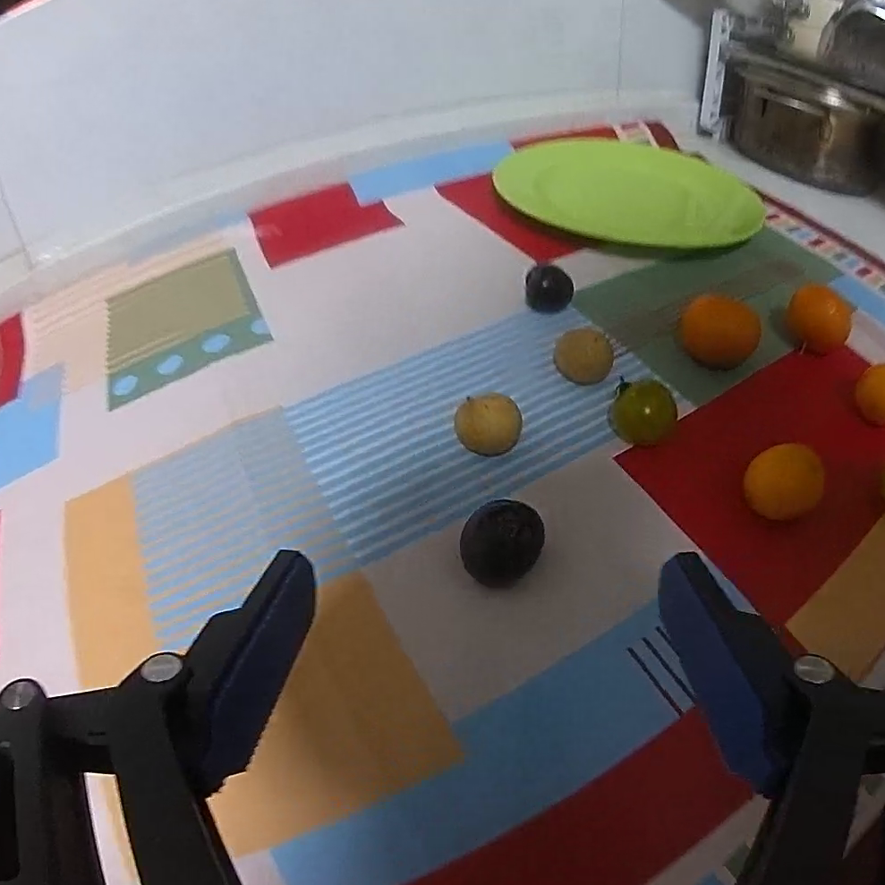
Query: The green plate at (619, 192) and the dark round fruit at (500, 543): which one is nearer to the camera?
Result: Going with the dark round fruit.
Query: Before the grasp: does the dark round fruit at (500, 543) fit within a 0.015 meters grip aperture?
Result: No
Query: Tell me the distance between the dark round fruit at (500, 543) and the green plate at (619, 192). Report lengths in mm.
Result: Best guess: 350 millimeters.
